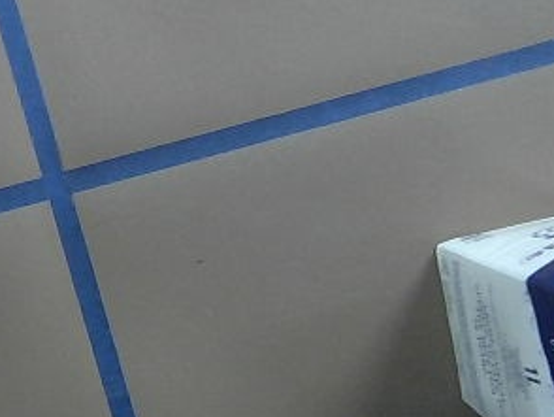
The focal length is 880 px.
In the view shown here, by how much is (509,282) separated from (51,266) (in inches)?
7.50

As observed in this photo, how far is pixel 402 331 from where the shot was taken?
1.250 feet

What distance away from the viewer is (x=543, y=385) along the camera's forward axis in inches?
10.92

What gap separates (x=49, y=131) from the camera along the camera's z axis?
366 millimetres

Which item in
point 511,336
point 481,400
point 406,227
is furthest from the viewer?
point 406,227

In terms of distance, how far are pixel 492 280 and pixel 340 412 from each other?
11.1cm

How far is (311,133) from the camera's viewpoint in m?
0.373

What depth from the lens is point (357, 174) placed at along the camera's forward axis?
37.5 centimetres

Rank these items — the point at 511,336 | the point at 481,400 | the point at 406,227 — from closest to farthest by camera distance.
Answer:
the point at 511,336 → the point at 481,400 → the point at 406,227

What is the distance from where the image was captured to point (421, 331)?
0.381 m

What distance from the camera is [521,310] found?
281mm

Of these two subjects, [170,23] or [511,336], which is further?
[170,23]

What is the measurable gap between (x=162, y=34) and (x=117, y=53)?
2.0 centimetres

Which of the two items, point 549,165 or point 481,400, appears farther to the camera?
point 549,165

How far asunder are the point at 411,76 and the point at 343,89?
0.096 ft

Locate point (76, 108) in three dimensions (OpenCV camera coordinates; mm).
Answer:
(-84, -42, 366)

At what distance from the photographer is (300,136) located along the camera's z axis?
373 mm

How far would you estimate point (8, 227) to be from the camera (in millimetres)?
368

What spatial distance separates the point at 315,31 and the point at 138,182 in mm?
98

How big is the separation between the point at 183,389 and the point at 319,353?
0.200ft

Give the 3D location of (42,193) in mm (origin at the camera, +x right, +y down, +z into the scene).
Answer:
(-99, -6, 368)

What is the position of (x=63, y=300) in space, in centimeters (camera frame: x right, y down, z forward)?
(-9.1, 3.9, 37.1)
